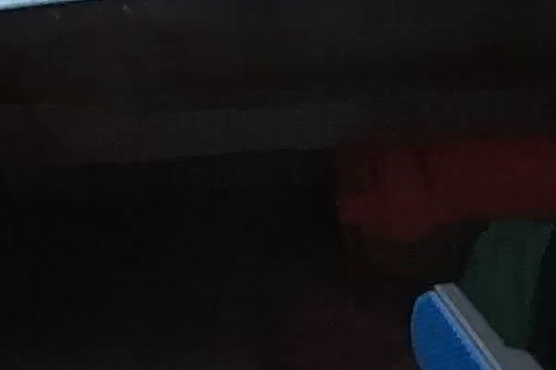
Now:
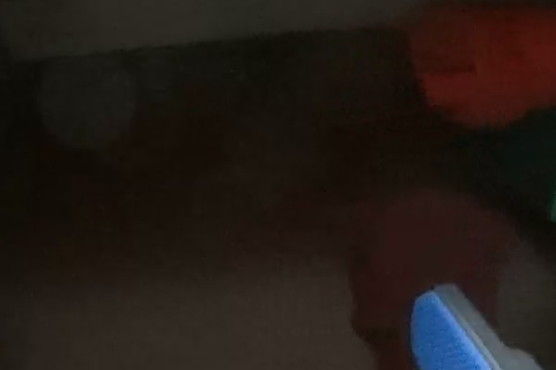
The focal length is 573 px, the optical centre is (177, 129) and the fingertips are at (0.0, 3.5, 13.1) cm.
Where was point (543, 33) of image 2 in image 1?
[456, 154]
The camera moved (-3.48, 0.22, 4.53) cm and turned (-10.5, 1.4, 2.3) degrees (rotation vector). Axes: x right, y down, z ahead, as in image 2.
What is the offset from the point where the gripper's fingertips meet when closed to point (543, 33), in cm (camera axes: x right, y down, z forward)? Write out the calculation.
Same point in image 1: (456, 154)
Lens distortion: too large to triangulate
Depth: about 22.1 cm
Right of the camera: about 16.8 cm
Down from the camera: about -4.4 cm
From the fingertips = (right, down, depth) - fingertips = (16.8, -4.4, 22.1) - (0.0, 3.5, 13.1) = (16.8, -7.9, 9.0) cm
Between the fingers? no
